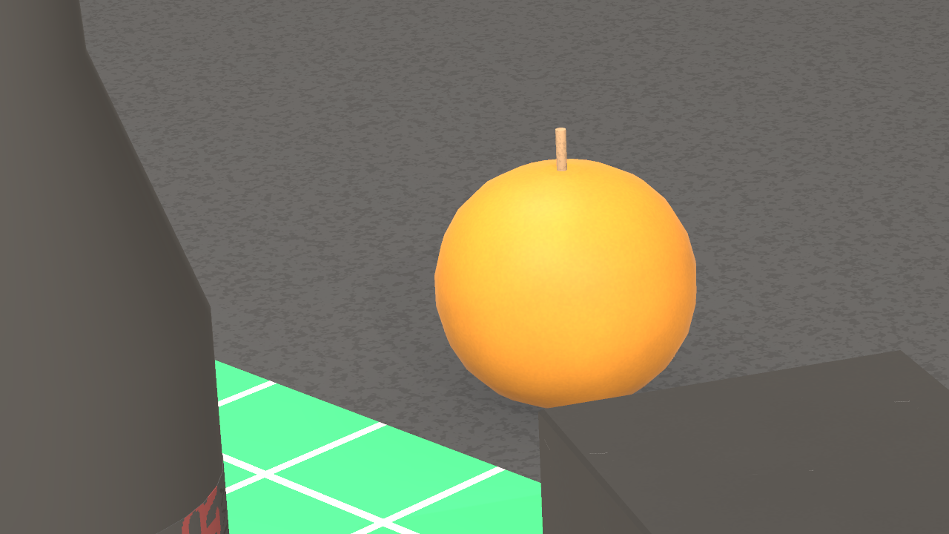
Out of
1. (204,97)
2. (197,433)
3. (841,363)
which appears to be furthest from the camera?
(204,97)

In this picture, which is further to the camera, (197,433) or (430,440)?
(430,440)

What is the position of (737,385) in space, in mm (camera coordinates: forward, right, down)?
(542, 48, 21)

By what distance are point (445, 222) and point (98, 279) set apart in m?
0.46

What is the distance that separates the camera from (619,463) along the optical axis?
0.51 m

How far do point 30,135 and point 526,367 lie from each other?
32.2 centimetres

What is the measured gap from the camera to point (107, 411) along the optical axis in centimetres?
39.5

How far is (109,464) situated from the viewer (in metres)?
0.40

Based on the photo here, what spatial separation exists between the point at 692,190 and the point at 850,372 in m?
0.33

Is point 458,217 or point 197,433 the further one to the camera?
point 458,217

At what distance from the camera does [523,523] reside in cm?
66.8

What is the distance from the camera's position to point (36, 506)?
0.40 metres

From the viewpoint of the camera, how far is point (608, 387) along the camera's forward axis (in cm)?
70.7

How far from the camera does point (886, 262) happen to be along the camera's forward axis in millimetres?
811

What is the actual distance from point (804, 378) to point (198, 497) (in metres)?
0.16

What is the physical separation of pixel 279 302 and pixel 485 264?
116 millimetres

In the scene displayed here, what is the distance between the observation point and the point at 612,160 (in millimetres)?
900

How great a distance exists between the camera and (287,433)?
720mm

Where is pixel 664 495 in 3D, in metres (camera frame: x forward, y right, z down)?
(0.500, 0.032, 0.038)

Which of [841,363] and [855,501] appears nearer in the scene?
[855,501]

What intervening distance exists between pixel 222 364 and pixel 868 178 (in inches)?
8.60

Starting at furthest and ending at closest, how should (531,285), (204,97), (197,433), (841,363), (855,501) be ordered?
(204,97) → (531,285) → (841,363) → (855,501) → (197,433)

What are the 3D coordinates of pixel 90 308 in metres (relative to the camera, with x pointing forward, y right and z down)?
(0.394, -0.051, 0.006)
